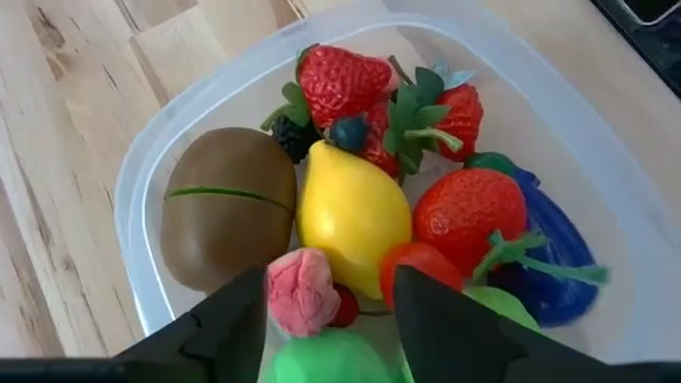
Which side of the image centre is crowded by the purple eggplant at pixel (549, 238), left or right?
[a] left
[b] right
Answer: [b] right
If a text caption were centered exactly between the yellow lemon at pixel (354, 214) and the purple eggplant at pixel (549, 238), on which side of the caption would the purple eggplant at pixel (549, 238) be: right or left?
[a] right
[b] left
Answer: [a] right
